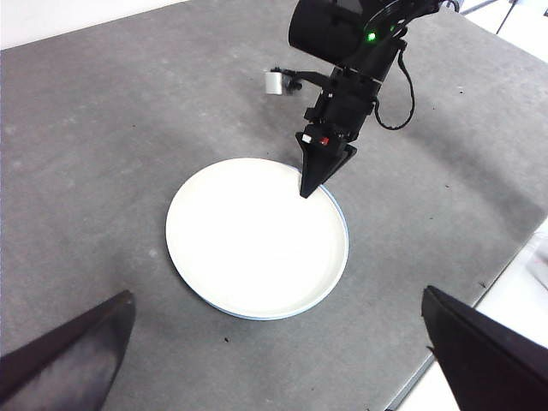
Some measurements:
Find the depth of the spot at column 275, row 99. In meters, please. Roughly 0.662 meters.
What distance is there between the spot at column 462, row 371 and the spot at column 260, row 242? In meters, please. Roughly 0.376 meters.
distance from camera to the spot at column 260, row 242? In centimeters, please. Roughly 46.8 centimeters.
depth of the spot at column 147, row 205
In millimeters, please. Roughly 498 millimeters.
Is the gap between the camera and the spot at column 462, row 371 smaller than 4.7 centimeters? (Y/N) N.
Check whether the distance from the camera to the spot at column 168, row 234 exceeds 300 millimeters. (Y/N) Y.
